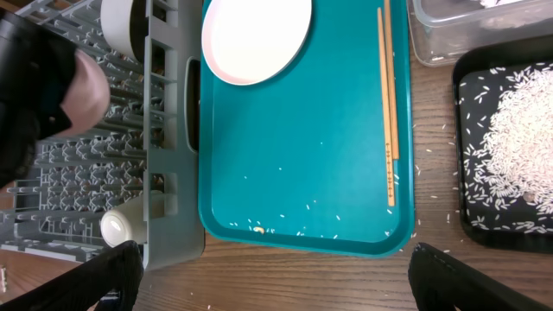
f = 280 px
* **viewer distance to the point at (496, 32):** 9.9 in
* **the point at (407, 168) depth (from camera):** 12.2 in
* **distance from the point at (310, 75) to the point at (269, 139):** 4.1 in
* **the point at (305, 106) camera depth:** 15.0 in
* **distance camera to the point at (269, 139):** 15.8 in
